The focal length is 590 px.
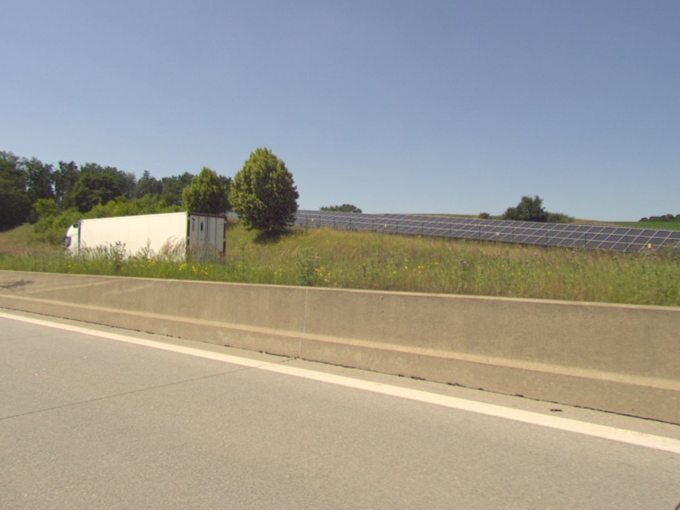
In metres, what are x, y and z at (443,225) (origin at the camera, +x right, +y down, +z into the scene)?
(10.50, -2.91, 60.12)

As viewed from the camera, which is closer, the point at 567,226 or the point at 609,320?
the point at 609,320

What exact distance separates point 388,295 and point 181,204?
5827 cm

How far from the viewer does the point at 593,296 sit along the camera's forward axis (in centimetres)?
583

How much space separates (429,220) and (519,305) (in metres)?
57.4

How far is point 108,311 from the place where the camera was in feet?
38.0

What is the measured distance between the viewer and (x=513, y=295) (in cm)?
638

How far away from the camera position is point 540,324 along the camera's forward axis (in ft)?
18.9

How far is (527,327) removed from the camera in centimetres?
583

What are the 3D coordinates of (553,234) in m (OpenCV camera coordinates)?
(18.92, -1.81, 52.01)

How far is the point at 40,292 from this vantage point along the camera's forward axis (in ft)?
45.9

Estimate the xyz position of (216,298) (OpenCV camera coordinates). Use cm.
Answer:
(-193, 65, 940)

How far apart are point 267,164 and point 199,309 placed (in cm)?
4432

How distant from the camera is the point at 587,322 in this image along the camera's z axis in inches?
215

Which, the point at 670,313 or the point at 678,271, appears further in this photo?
the point at 678,271

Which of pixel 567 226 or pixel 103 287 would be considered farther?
pixel 567 226

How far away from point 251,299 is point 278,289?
0.58 metres

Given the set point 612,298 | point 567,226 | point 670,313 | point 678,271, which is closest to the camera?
point 670,313

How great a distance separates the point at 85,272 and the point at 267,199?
39.0 meters

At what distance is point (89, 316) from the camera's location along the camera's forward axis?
12.0 metres

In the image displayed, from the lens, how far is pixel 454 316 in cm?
644

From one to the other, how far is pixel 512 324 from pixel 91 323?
8.93 meters

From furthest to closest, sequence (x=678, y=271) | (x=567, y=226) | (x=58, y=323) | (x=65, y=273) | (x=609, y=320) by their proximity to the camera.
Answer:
(x=567, y=226) → (x=65, y=273) → (x=58, y=323) → (x=678, y=271) → (x=609, y=320)
